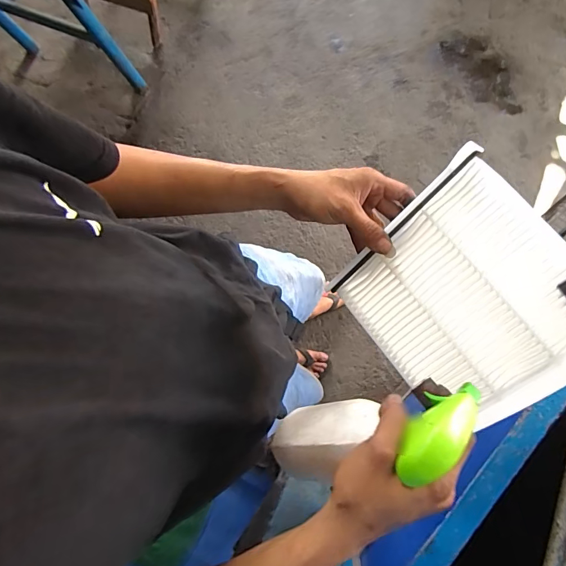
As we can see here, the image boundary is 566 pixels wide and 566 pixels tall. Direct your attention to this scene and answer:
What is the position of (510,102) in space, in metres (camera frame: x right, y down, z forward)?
(0.990, -0.788, 1.495)

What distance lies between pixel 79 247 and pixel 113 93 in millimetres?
2039

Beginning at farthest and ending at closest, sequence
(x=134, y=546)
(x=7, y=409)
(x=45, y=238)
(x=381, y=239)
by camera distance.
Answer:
(x=381, y=239), (x=134, y=546), (x=45, y=238), (x=7, y=409)

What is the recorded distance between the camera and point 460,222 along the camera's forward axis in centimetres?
36.2

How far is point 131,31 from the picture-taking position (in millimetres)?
1944

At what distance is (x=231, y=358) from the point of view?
1.381 feet

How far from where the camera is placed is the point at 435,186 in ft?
1.184

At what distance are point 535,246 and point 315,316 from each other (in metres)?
1.174

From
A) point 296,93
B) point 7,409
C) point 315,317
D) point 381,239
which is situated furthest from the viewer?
point 296,93

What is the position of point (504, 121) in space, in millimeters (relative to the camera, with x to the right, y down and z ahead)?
(944, -688, 1476)

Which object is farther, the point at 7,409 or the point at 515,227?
the point at 515,227

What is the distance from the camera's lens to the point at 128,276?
0.936ft

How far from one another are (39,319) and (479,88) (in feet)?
6.030

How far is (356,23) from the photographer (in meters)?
1.746

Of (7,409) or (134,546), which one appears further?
(134,546)

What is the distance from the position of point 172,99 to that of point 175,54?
231 mm

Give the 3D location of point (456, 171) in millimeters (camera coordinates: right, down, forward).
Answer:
(168, -109, 346)

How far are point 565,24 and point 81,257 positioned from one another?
2.213 m

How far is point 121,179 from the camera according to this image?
42.0cm

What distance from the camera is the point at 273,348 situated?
51.1 cm

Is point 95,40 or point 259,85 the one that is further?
point 259,85

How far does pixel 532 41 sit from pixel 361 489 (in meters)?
2.034

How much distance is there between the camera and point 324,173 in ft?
1.338
